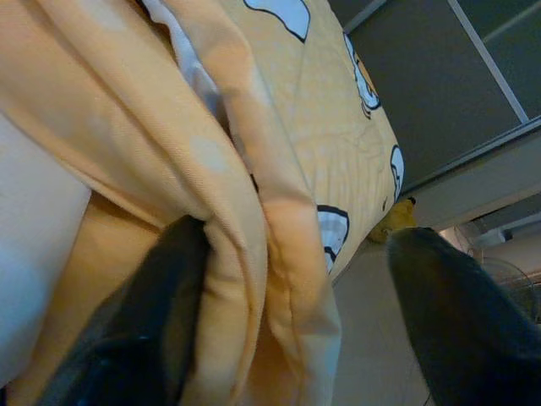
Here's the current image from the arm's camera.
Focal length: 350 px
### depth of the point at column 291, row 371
Close to 10.8 centimeters.

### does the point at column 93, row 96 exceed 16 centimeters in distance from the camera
No.

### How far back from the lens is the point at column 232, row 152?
The depth is 9.9 centimeters.

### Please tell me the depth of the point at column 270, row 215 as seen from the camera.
It's roughly 11.0 centimeters from the lens.

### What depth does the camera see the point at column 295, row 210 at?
It's about 11.0 centimeters away.

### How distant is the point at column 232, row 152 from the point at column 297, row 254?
Looks like 3.8 centimeters.

